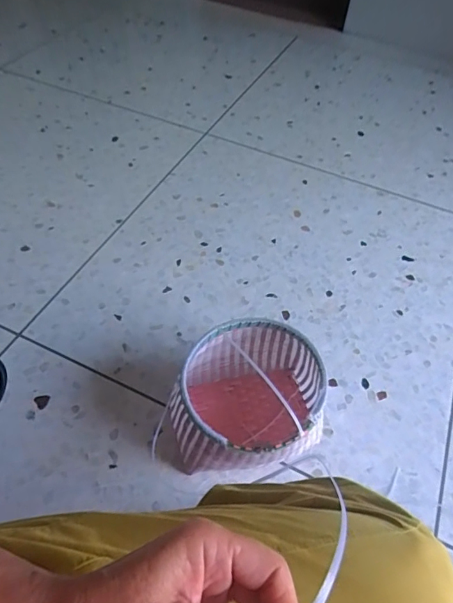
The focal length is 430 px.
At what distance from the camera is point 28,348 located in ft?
3.005

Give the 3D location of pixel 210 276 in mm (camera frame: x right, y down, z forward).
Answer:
(-41, -63, 1078)

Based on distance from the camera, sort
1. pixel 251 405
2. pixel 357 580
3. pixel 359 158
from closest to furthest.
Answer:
pixel 357 580, pixel 251 405, pixel 359 158

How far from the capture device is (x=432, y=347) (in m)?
0.978

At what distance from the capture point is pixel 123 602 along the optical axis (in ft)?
0.618

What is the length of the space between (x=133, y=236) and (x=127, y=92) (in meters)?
0.811

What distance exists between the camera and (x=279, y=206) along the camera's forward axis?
1.233 metres

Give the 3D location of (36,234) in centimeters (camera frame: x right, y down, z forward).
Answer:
(-51.0, -17.9, 115.2)

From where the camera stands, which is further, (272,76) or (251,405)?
(272,76)

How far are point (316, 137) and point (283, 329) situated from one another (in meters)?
0.960

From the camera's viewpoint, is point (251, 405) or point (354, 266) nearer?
point (251, 405)

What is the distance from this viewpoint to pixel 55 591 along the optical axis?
197 mm

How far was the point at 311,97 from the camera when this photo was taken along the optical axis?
1.612 meters

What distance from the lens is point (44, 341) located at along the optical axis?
3.059 ft

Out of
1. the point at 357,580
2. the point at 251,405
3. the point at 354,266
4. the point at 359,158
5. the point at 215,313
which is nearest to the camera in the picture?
the point at 357,580

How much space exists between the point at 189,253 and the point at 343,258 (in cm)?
40.5

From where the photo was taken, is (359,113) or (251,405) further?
(359,113)

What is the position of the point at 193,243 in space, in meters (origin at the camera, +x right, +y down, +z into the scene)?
(-0.087, -0.152, 1.132)

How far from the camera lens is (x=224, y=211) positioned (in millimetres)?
1219

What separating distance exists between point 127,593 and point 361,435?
73.3cm

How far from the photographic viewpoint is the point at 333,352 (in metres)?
0.950

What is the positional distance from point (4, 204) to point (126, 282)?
0.475 metres

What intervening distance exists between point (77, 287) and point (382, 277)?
2.496 ft
